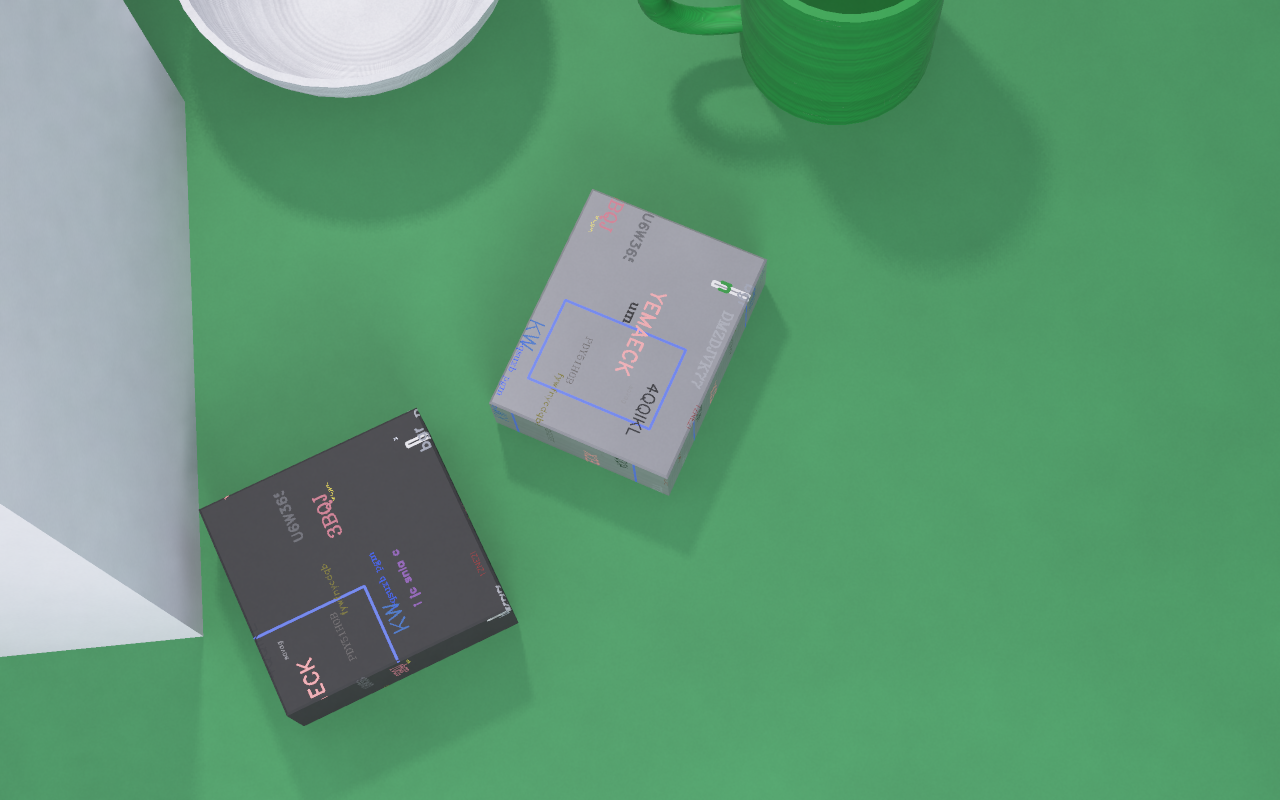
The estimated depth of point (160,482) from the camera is 64 cm.
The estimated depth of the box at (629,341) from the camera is 68 cm.
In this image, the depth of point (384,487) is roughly 66 cm.
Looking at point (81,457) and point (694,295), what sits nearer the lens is point (81,457).
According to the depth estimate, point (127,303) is 63 cm from the camera.
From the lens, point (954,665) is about 67 cm away.
